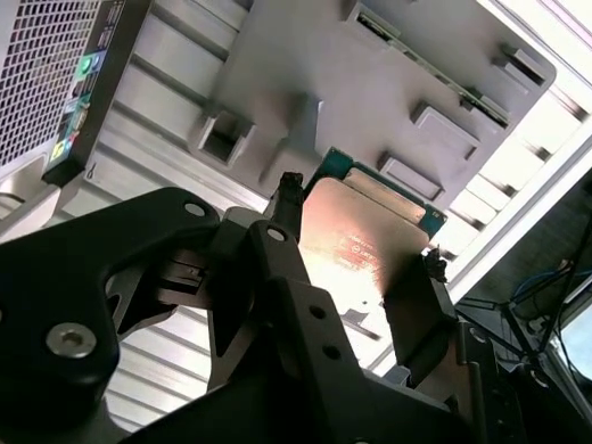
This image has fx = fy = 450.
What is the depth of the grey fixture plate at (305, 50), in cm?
35.1
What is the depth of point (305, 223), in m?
0.14
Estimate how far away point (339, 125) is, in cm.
36.1
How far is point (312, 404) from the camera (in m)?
0.07
